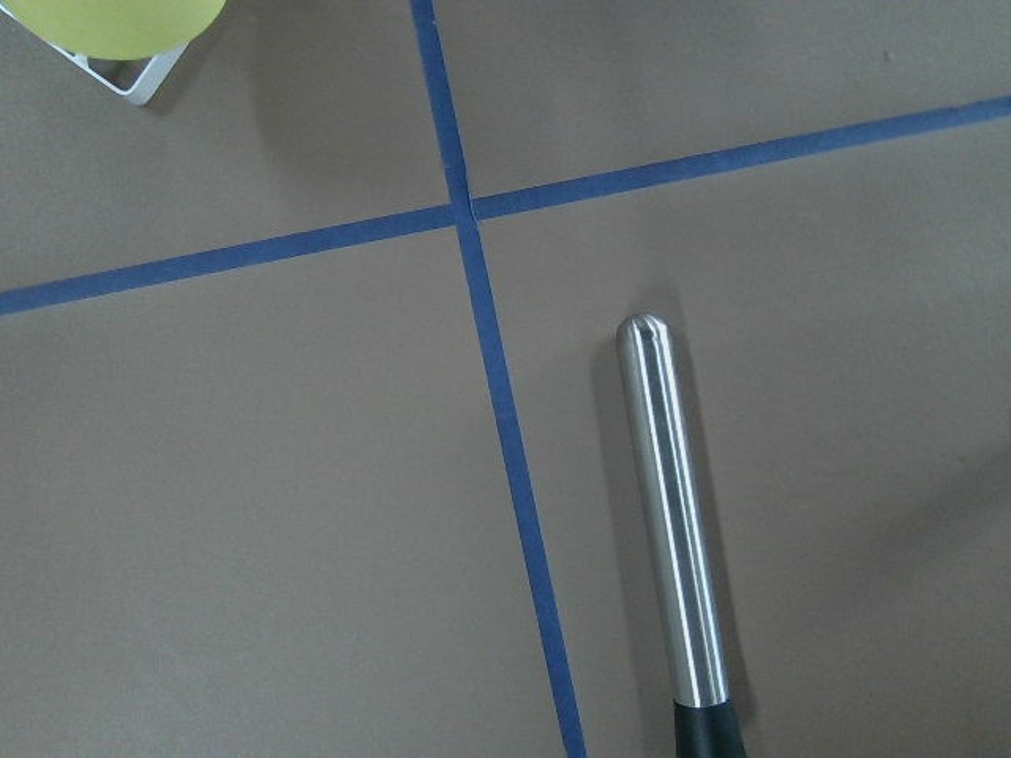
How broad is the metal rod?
0.9 in
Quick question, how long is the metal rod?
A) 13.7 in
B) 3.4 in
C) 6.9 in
C)
